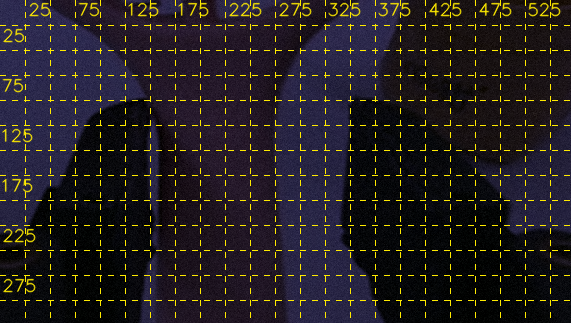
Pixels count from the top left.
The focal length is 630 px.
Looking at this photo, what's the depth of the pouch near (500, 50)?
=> 0.25 meters
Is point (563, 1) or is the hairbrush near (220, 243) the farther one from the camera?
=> point (563, 1)
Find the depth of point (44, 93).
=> 0.33 meters
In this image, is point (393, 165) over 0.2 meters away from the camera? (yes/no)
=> no
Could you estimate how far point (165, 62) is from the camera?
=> 0.08 meters
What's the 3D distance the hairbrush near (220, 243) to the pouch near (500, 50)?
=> 0.20 meters
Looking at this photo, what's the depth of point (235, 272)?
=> 0.08 meters
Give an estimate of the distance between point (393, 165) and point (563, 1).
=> 0.23 meters
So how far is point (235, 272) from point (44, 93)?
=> 0.28 meters
